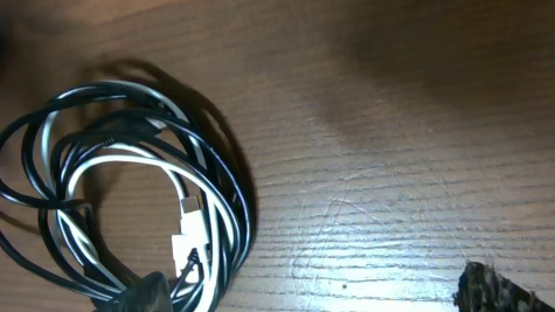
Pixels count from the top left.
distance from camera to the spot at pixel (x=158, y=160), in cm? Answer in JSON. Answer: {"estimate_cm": 18.0}
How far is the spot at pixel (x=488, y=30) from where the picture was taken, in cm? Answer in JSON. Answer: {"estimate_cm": 14.0}
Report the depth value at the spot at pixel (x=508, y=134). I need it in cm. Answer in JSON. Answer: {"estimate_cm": 14.2}
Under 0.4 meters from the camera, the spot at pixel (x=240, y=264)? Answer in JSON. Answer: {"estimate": true}
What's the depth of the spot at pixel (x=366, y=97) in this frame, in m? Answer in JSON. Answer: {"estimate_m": 0.159}
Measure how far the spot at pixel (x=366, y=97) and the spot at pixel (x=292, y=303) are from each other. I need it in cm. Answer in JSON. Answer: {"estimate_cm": 10.5}
